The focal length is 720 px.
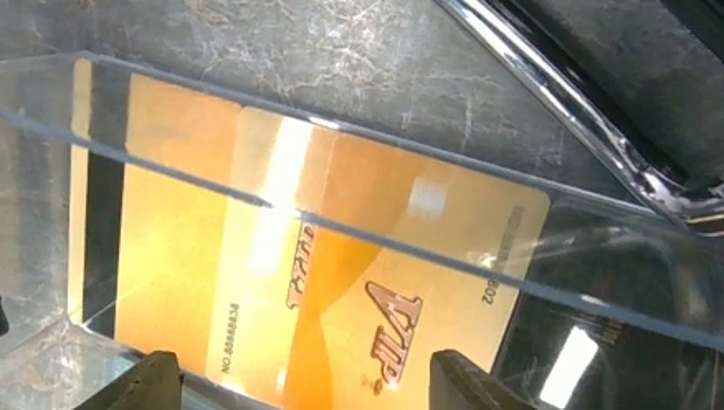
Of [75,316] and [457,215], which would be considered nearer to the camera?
[457,215]

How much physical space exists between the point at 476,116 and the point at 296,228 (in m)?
0.054

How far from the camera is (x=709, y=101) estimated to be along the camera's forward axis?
0.517 feet

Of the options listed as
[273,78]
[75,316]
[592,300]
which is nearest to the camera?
[592,300]

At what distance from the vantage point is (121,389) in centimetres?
11.3

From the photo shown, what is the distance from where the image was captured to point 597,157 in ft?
0.549

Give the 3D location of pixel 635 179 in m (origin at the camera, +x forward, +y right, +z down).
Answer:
(0.155, 0.057, -0.005)

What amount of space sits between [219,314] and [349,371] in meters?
0.043

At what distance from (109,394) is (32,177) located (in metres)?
0.134

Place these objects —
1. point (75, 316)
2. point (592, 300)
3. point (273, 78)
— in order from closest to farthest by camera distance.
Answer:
point (592, 300)
point (273, 78)
point (75, 316)

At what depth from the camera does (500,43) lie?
0.161 m

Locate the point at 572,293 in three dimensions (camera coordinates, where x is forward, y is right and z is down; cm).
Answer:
(16.2, 4.7, 2.0)

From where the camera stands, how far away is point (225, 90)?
0.631ft

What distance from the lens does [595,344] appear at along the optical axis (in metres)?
0.175

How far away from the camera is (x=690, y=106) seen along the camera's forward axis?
15.9 centimetres

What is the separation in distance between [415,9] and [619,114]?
0.051 metres

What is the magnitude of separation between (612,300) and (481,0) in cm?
7.1

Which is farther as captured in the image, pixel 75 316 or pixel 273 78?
pixel 75 316

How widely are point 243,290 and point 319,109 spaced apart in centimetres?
5.7

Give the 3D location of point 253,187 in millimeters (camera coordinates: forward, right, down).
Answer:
(183, -28, -4)

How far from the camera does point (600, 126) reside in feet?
0.515

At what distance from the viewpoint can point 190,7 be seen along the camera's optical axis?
18.9 centimetres

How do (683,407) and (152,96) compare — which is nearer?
(683,407)
